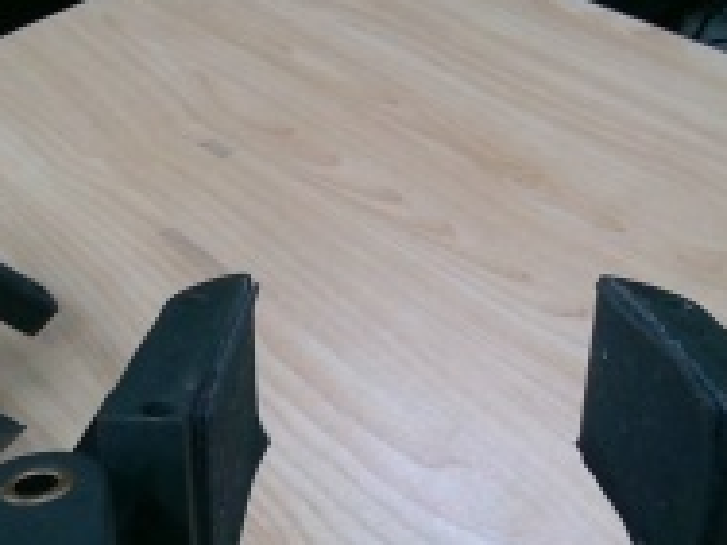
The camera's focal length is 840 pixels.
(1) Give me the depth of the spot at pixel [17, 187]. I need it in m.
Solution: 0.470 m
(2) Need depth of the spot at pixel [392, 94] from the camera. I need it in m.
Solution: 0.508 m
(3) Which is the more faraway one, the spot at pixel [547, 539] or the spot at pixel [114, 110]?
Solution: the spot at pixel [114, 110]
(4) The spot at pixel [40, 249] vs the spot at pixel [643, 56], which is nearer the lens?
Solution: the spot at pixel [40, 249]
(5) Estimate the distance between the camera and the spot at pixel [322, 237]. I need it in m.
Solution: 0.422 m
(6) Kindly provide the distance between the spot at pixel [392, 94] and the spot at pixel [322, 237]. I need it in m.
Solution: 0.129 m
